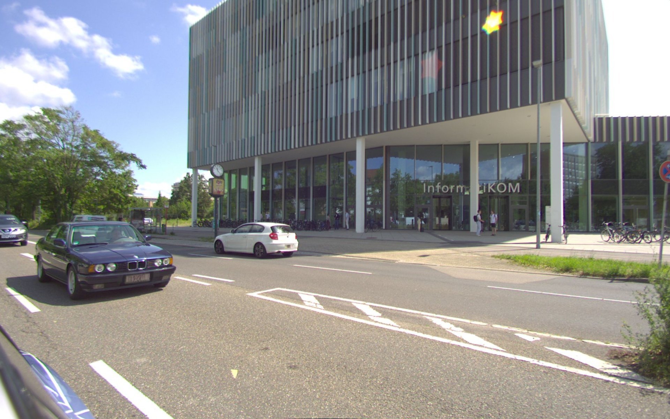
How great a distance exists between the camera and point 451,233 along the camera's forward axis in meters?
28.7

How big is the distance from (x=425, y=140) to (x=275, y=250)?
2156 cm

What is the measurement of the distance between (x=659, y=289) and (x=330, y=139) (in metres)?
26.1

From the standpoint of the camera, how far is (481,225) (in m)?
25.4

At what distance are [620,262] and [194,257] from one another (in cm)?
1518

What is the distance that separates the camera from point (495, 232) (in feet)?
84.4

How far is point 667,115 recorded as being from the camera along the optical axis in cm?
2985

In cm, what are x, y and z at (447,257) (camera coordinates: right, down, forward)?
(479, 194, 1417)

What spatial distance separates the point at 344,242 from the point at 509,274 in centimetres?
1239

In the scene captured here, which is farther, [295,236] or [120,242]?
[295,236]

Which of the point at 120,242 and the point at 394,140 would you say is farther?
the point at 394,140

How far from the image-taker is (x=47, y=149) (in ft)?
160

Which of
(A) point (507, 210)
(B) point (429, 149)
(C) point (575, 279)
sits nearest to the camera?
(C) point (575, 279)

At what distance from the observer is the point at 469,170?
31968mm

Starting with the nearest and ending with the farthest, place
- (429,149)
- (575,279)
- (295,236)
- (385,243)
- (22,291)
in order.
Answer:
(22,291) → (575,279) → (295,236) → (385,243) → (429,149)

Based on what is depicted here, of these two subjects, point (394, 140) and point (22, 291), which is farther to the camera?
point (394, 140)

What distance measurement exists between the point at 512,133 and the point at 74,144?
58883 mm

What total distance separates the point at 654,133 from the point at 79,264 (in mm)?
41133

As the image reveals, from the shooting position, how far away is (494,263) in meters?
12.3

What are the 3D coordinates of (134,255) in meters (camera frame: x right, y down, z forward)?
(-3.95, 0.92, 7.05)

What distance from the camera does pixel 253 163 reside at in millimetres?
42798

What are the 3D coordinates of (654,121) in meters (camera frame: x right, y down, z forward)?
(28.16, -7.29, 30.18)

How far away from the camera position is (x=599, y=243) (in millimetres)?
19681
